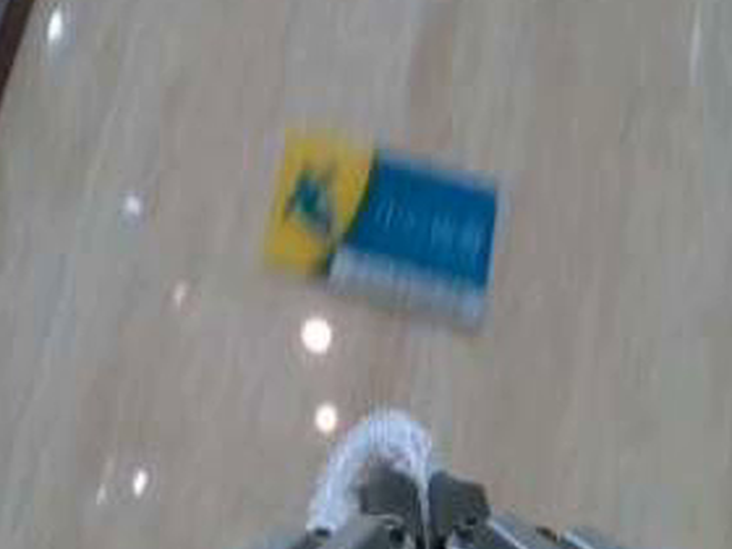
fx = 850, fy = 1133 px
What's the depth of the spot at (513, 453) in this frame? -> approximately 404mm
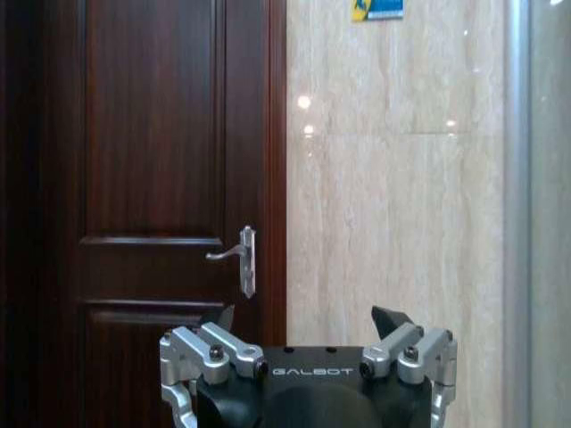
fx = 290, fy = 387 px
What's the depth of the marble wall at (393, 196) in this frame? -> approximately 688mm
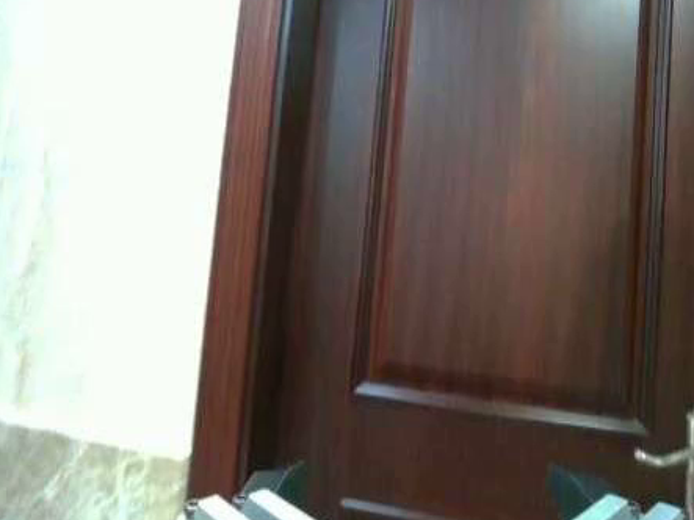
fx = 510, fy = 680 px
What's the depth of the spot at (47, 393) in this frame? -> approximately 792mm
